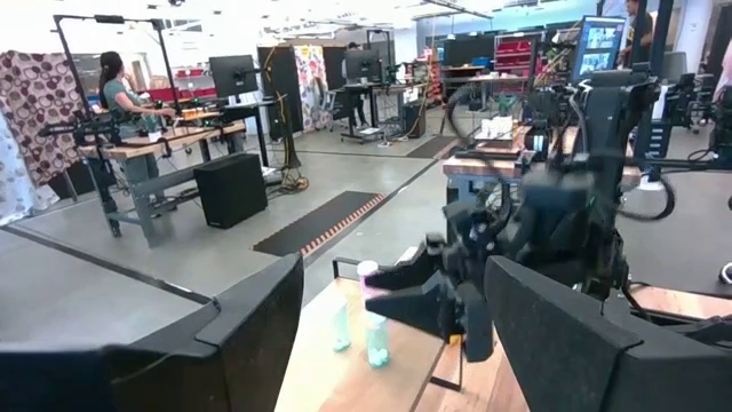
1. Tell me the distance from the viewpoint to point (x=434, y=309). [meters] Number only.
0.33
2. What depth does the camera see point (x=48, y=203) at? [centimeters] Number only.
368
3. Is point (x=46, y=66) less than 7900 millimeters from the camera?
Yes.
